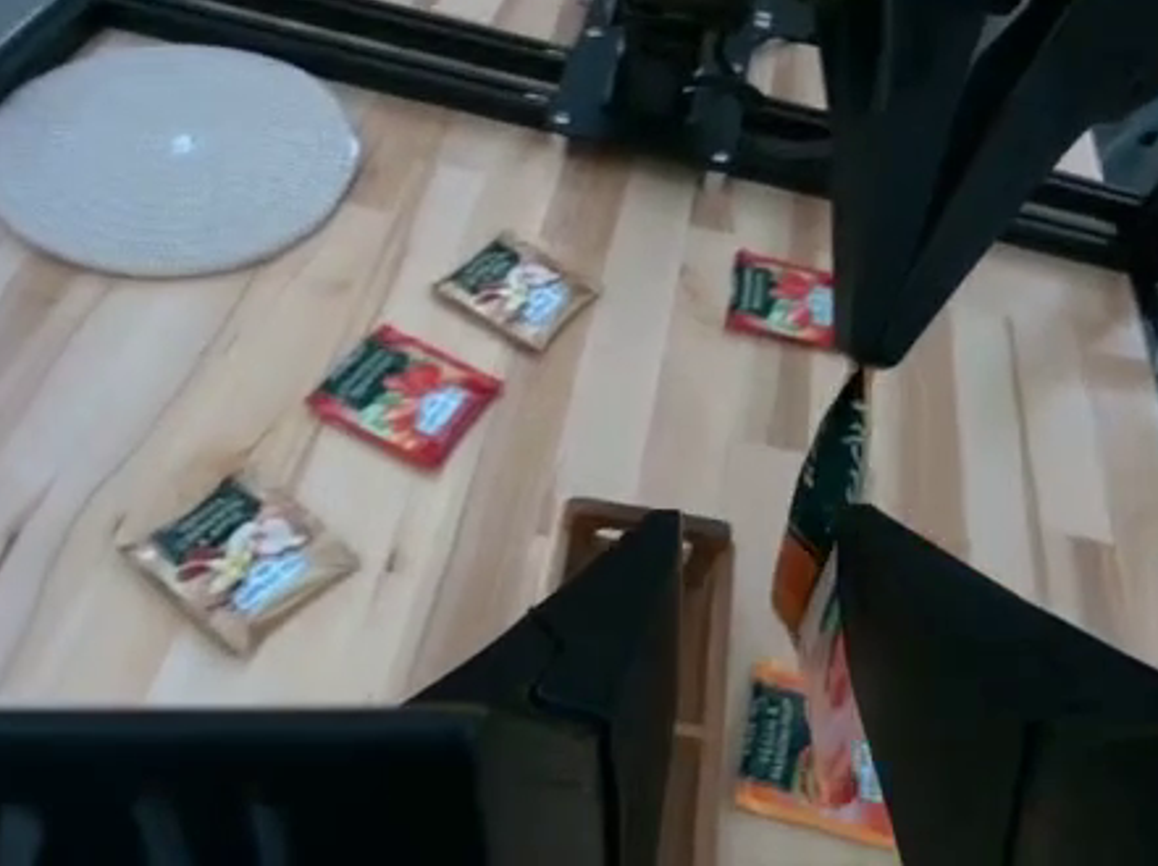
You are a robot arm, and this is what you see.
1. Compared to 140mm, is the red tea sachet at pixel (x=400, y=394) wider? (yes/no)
no
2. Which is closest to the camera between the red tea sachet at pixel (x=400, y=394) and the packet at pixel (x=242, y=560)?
packet
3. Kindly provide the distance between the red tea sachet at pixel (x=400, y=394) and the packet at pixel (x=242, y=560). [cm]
10.8
